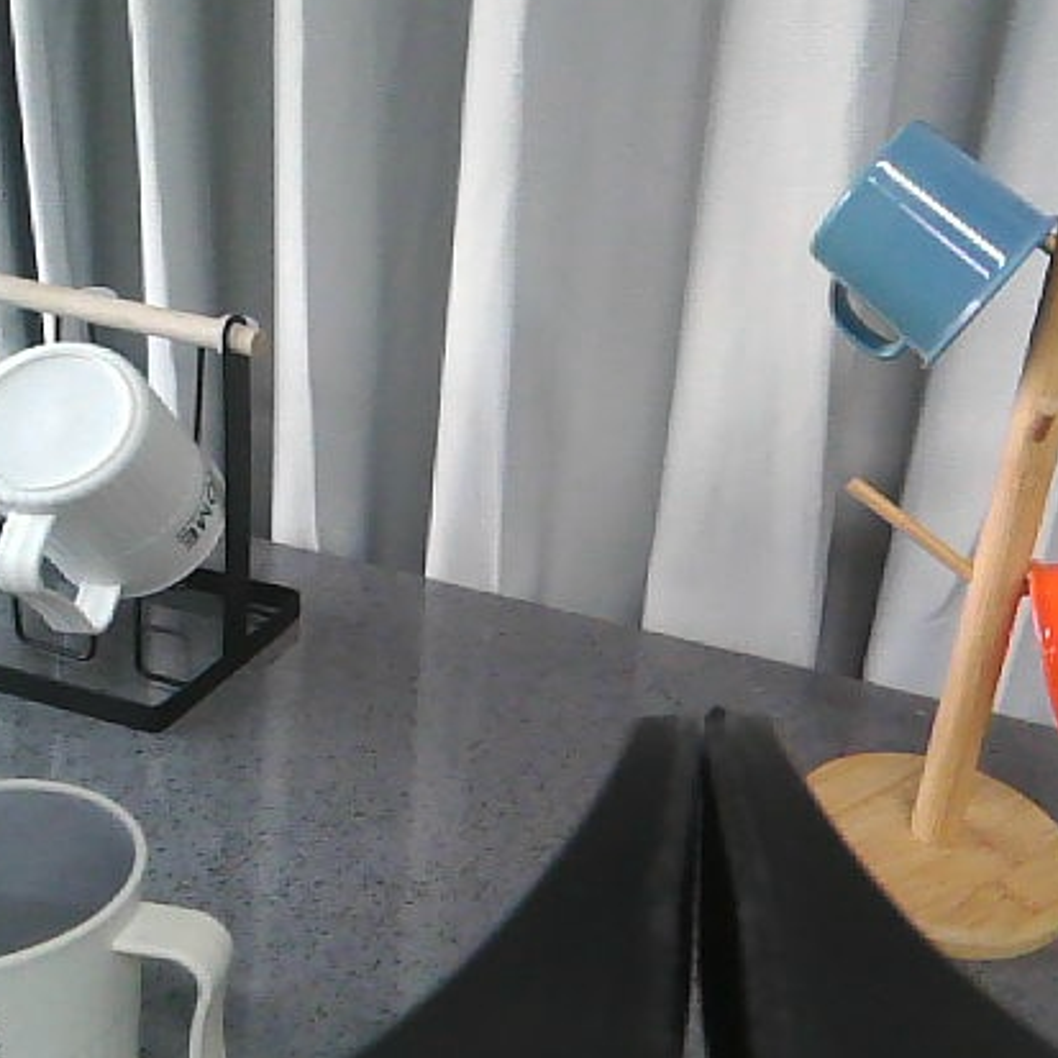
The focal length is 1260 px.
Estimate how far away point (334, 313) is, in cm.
72.7
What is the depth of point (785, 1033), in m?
0.066
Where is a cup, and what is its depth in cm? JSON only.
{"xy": [923, 239], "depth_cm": 47.3}
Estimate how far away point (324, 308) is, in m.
0.723
